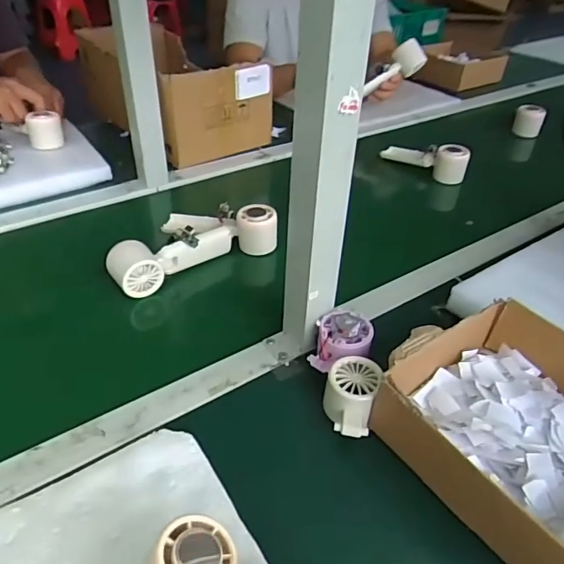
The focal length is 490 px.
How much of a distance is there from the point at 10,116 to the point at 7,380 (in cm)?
44.1

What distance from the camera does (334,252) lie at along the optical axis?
483 millimetres

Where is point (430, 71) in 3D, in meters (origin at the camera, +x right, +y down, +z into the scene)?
(0.388, -0.548, 1.274)

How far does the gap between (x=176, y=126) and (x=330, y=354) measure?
1.734 ft

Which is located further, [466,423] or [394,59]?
[394,59]

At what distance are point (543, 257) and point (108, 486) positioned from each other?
0.583 meters

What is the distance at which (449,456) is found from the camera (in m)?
0.382

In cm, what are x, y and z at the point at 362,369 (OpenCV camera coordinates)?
(7.8, 8.5, 47.6)

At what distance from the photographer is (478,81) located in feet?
3.994

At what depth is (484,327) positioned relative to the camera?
0.528 meters

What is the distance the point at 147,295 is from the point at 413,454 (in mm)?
369

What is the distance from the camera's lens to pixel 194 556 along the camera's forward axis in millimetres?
311

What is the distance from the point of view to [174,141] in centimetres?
84.4

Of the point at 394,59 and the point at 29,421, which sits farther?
the point at 394,59

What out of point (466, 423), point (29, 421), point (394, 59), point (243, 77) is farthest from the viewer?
point (394, 59)

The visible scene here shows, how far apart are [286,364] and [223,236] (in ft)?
0.710

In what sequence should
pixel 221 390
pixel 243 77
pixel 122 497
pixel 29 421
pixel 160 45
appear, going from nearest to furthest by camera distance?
pixel 122 497 → pixel 221 390 → pixel 29 421 → pixel 243 77 → pixel 160 45

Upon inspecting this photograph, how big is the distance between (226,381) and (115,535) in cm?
17.5

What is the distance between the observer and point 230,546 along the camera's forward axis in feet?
1.070

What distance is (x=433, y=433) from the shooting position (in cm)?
39.2

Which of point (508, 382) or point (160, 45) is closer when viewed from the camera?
point (508, 382)

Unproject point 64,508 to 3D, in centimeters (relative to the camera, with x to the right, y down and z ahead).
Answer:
(-17.5, 18.2, 39.2)

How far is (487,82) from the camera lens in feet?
4.013
